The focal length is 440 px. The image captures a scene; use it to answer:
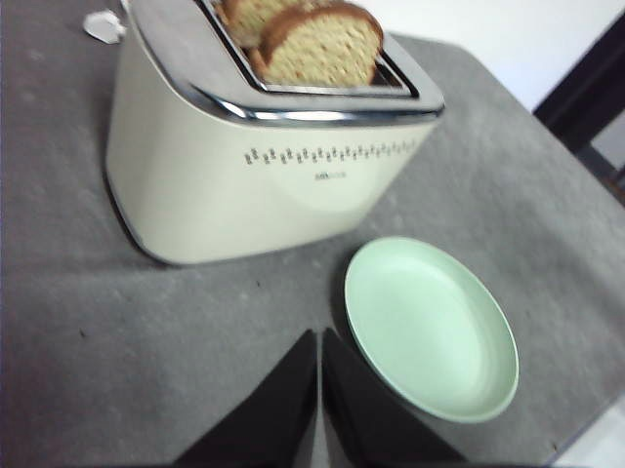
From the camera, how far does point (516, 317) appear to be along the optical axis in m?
0.549

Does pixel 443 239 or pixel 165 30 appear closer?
pixel 165 30

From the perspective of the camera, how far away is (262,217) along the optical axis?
1.180ft

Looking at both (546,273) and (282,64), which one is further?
(546,273)

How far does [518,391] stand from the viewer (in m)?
0.472

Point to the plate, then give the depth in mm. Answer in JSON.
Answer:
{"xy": [429, 327], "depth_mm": 469}

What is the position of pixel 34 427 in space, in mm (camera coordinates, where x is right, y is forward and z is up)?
(-177, 276, -121)

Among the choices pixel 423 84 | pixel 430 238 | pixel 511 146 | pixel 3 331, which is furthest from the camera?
pixel 511 146

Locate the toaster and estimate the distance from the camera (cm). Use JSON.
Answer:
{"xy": [245, 176], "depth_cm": 30.5}

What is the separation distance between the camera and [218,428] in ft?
0.247

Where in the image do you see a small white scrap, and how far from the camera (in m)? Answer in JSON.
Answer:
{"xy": [103, 23], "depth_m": 0.533}

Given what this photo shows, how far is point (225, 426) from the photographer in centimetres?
7.6

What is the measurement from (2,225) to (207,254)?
0.517ft

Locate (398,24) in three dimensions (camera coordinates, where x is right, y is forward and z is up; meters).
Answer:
(0.182, 1.024, 0.483)

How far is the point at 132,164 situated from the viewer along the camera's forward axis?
1.104 ft

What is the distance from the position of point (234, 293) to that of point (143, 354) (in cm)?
9.3

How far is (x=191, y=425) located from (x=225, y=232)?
143 millimetres

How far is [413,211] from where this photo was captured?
60.1 cm

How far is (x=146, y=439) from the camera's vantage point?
0.298 m

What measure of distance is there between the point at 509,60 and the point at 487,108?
0.508m
